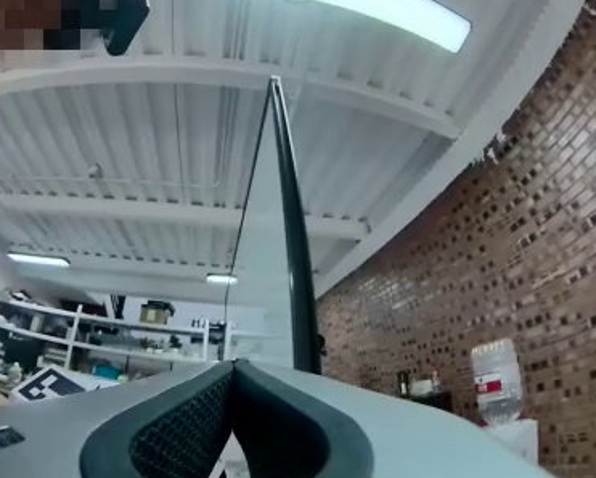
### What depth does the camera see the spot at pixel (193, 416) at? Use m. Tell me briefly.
Approximately 0.08 metres.

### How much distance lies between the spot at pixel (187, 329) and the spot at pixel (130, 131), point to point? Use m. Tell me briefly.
About 2.75 metres apart.

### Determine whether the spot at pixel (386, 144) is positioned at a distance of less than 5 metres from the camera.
Yes

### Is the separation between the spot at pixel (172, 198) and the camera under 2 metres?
No

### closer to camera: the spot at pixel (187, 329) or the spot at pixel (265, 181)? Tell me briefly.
I'd say the spot at pixel (265, 181).

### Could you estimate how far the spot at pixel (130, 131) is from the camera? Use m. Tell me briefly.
1.60 metres, roughly.

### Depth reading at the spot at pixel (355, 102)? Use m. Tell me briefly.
It's about 1.58 metres away.

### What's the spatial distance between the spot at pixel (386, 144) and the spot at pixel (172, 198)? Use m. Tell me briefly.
Somewhere around 2.26 metres.

